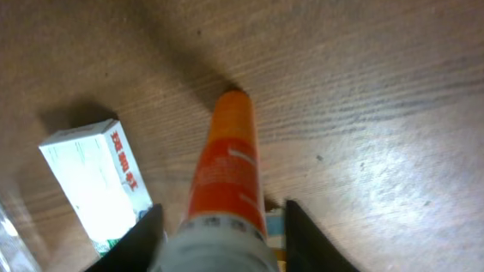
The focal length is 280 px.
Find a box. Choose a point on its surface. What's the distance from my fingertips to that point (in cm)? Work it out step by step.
Where the fingertips would meet: pixel (212, 218), depth ≈ 9.5 cm
Box: pixel (87, 152), depth ≈ 18.7 cm
Forward = object depth − fingertip depth = 18.7 − 9.5 = 9.2 cm
Right of the fingertips ≈ -8.4 cm
Down from the fingertips ≈ -1.1 cm
Distance = √(forward² + right² + down²) = √(9.2² + (-8.4)² + (-1.1)²) = 12.5 cm
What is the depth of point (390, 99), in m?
0.182
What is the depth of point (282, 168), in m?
0.209
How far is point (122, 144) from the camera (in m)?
0.201
